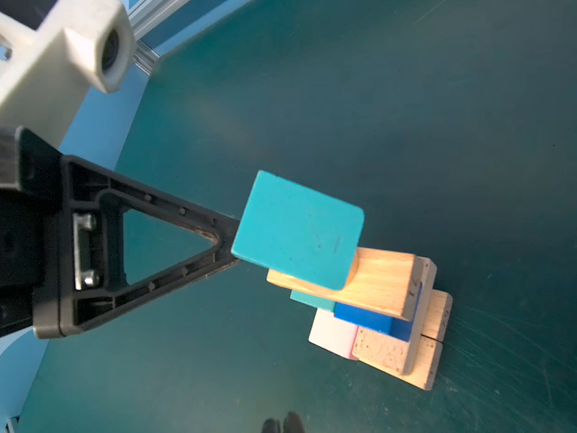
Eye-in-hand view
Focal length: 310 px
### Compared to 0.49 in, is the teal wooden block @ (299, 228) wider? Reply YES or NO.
YES

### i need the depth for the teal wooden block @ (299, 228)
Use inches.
4.3 in

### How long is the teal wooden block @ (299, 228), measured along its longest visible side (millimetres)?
42 mm

